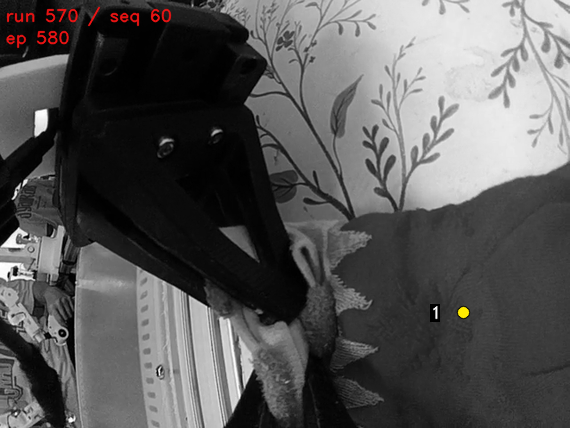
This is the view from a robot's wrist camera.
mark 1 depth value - 0.06 m
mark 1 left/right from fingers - right: 0.04 m
